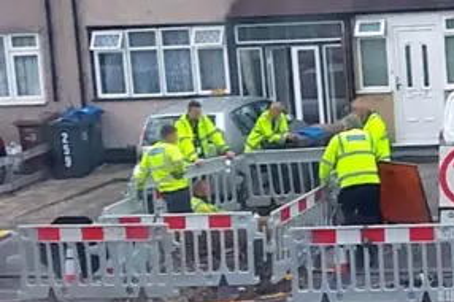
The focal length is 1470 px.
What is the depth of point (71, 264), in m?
14.188
